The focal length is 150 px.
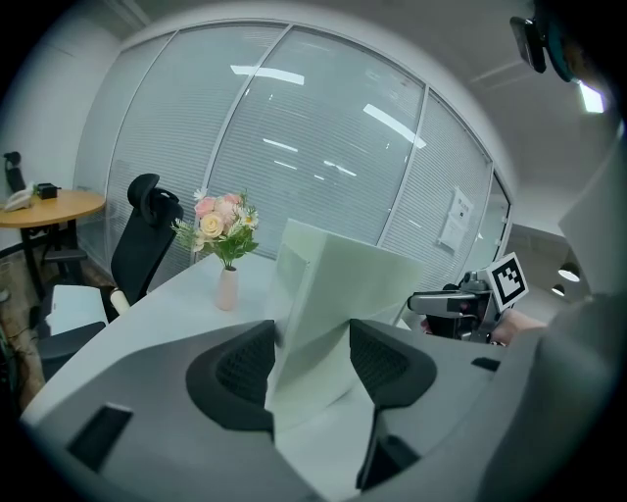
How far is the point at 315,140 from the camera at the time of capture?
0.730 metres

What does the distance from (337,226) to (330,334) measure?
2.733 ft

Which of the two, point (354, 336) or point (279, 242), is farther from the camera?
point (279, 242)

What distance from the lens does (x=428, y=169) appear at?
0.858 m

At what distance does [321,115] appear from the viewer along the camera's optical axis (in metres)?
0.686

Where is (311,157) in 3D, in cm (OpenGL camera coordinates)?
(-1.2, 52.2, -75.5)

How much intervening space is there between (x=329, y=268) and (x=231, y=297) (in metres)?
0.403

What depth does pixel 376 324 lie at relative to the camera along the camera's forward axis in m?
0.084

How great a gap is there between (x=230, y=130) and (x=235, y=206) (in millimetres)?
778

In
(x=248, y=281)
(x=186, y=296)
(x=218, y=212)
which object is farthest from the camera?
(x=248, y=281)

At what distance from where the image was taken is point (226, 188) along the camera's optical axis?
2.435 feet

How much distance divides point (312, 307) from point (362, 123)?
1.081 meters

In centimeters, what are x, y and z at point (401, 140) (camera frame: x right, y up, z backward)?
(58.8, 73.4, -77.6)

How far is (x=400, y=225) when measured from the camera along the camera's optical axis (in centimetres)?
95.2

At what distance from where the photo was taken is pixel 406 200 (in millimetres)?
906

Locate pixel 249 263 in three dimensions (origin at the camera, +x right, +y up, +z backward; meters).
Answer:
(-0.327, -0.067, -0.725)

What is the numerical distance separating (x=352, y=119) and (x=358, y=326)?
1.064 m

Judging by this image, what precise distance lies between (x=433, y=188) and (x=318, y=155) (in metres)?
0.903

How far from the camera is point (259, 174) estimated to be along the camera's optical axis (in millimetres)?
746

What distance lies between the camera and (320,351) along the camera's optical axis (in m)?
0.095

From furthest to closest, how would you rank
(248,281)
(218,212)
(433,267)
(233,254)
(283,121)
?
(433,267), (283,121), (248,281), (233,254), (218,212)

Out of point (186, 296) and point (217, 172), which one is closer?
point (186, 296)

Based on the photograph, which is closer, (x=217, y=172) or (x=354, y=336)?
(x=354, y=336)
